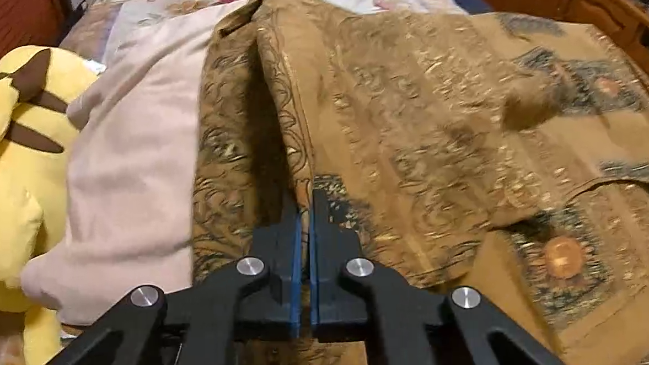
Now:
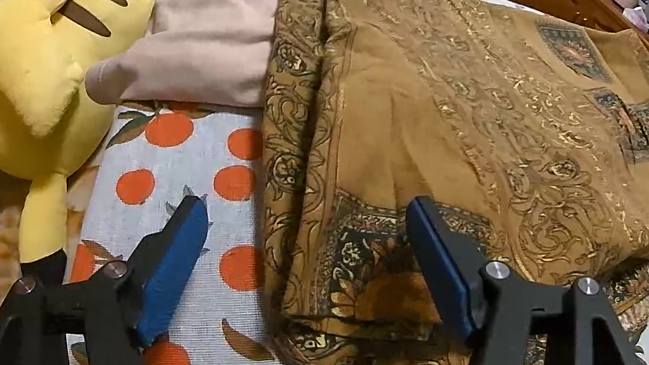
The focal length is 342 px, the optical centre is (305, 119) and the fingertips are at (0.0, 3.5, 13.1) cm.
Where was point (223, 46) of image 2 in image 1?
[136, 266]
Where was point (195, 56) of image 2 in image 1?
[109, 286]
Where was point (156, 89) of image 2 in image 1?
[82, 319]
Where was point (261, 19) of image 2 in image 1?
[177, 209]
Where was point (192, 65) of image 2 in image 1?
[107, 299]
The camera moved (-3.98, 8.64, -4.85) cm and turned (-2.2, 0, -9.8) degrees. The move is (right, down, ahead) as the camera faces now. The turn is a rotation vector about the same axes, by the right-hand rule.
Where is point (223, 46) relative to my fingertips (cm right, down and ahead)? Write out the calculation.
Match in image 1: (136, 266)
Lens distortion: too large to triangulate
Depth by eye ≈ 17.8 cm
Right of the camera ≈ -4.4 cm
Down from the camera ≈ -4.0 cm
Offset = (right, down, depth) - fingertips = (-4.4, -4.0, 17.8) - (0.0, 3.5, 13.1) = (-4.4, -7.5, 4.7) cm
Between the fingers? no
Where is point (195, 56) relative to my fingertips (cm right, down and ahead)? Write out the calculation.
Match in image 1: (109, 286)
Lens distortion: too large to triangulate
Depth by eye ≈ 17.0 cm
Right of the camera ≈ -5.7 cm
Down from the camera ≈ -3.3 cm
Offset = (right, down, depth) - fingertips = (-5.7, -3.3, 17.0) - (0.0, 3.5, 13.1) = (-5.7, -6.8, 3.9) cm
Between the fingers? no
